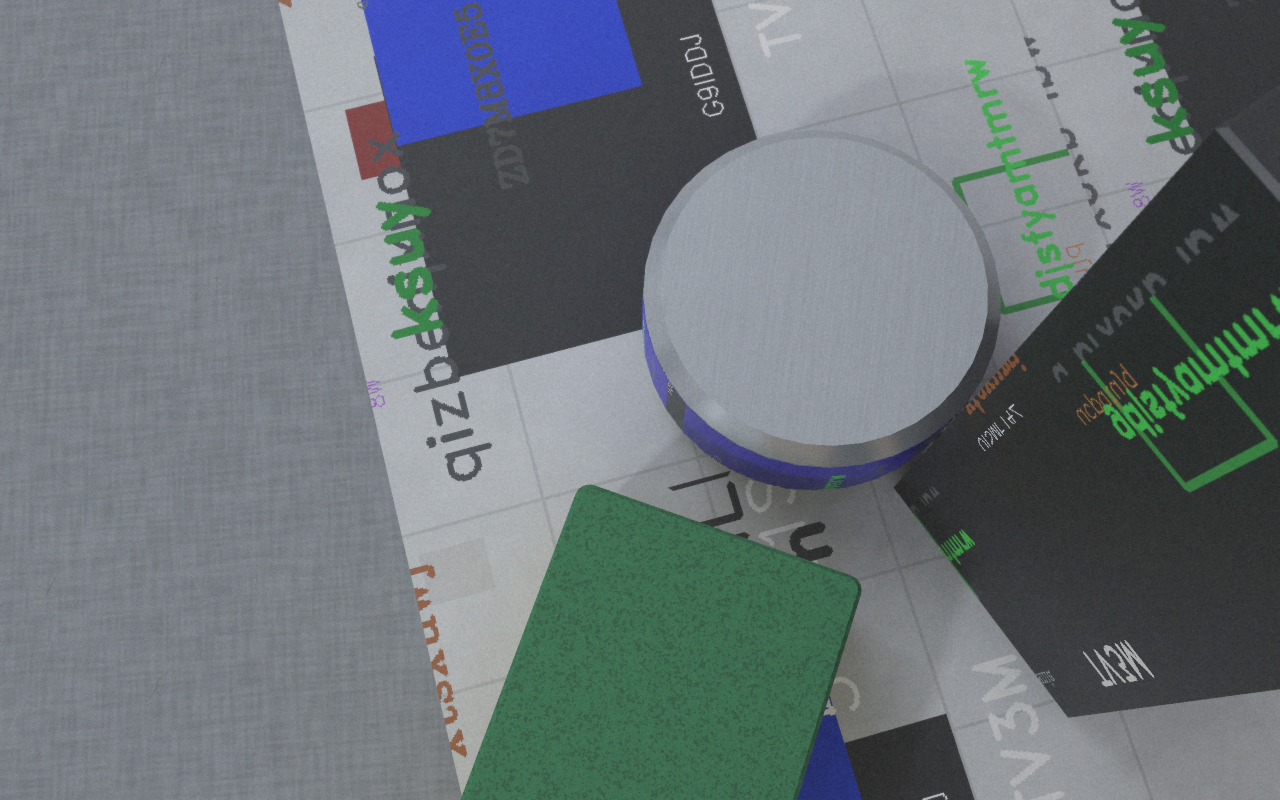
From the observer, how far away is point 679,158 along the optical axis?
0.363 meters

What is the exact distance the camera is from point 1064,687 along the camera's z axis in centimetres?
31.2

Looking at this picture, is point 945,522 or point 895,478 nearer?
point 945,522

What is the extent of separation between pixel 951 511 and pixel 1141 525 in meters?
0.084

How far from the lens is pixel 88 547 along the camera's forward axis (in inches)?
13.18

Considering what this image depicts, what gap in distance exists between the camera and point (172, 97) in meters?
0.368

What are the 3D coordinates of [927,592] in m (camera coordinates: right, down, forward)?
(0.071, 0.047, 0.331)

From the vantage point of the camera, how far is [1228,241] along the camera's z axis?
160 mm

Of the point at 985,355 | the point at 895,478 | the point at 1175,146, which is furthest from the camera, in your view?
the point at 1175,146

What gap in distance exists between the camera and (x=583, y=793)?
0.282m

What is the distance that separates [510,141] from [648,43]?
0.048 meters

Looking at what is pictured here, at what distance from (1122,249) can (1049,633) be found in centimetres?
14.0

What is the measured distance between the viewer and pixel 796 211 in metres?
0.321

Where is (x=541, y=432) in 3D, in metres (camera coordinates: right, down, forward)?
(-0.025, 0.008, 0.342)

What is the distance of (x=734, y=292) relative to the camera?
315 millimetres

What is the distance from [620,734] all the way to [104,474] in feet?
0.497

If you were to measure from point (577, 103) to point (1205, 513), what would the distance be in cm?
21.6

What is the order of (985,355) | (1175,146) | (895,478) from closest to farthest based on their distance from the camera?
(985,355) < (895,478) < (1175,146)

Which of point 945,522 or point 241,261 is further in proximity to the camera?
point 241,261

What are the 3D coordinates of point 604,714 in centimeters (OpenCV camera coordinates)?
(-0.8, 6.7, 28.6)

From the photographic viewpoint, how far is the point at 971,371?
311 mm

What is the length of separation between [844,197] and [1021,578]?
0.322 feet
